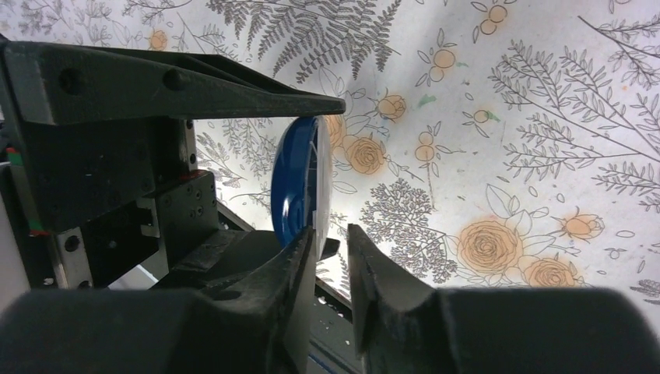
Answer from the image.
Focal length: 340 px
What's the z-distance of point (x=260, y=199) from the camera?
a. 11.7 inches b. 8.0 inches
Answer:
a.
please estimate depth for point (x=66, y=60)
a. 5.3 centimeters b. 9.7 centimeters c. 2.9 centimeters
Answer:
b.
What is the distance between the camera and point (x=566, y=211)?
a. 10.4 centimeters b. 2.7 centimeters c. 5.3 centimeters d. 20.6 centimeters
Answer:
d.
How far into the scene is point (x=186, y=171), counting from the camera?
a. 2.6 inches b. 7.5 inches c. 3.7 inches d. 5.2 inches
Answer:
b.
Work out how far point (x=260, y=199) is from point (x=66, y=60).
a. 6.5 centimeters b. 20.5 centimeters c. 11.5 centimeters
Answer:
b.
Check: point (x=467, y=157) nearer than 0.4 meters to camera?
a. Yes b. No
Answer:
a.
